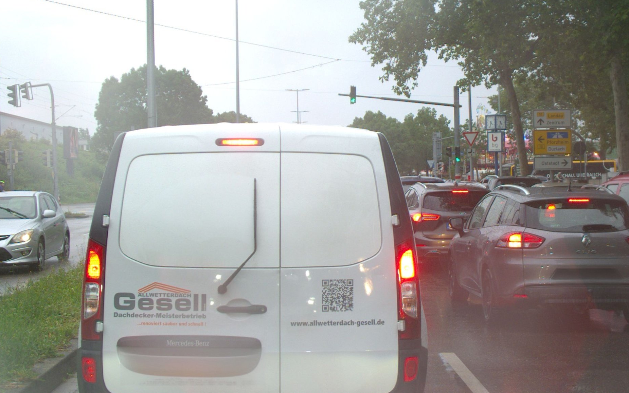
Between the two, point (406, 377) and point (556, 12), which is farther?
point (556, 12)

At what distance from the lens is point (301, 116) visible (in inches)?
218

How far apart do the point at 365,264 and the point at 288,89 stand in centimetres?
90

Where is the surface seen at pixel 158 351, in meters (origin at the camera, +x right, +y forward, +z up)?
(-0.74, 5.50, -0.73)

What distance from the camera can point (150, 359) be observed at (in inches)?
217

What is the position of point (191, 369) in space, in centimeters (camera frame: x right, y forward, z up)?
(-58, 547, -81)

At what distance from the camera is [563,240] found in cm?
1133

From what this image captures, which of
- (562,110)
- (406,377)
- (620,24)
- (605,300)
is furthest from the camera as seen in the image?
(562,110)

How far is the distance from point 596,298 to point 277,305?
6.44m

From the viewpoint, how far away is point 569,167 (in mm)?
43444

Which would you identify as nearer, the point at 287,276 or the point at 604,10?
the point at 287,276

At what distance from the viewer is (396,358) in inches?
217

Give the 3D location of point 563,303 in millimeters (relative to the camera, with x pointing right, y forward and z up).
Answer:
(2428, 11326, -1034)

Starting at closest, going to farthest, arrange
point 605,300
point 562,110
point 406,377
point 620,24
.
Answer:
point 406,377 < point 605,300 < point 620,24 < point 562,110

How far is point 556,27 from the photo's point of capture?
3808 centimetres

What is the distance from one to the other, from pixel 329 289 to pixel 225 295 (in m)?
0.49

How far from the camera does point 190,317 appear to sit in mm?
5490

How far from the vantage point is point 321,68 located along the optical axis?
17.9 feet

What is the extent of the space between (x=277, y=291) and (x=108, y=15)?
1.51 metres

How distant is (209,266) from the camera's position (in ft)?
18.0

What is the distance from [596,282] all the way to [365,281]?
6395 mm

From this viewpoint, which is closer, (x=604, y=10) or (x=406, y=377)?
(x=406, y=377)

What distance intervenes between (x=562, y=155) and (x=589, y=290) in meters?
32.9
